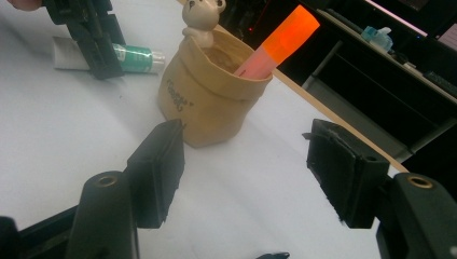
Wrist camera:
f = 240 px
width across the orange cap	0.8 inches
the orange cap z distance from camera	6.6 inches
